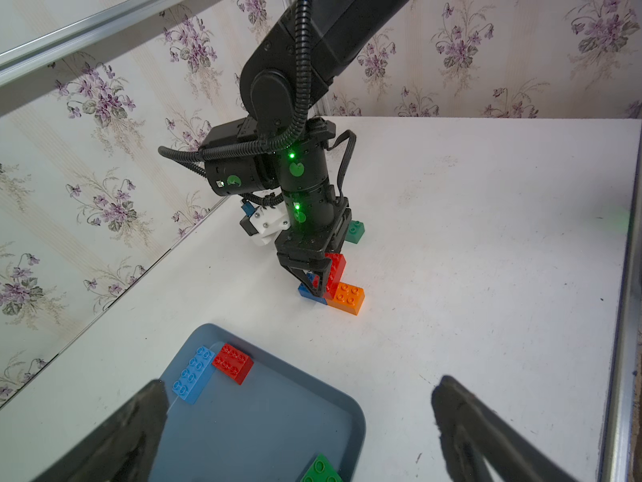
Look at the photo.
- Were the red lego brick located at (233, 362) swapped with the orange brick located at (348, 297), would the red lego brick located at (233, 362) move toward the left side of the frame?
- No.
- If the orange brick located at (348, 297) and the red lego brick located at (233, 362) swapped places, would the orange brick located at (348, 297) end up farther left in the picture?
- Yes.
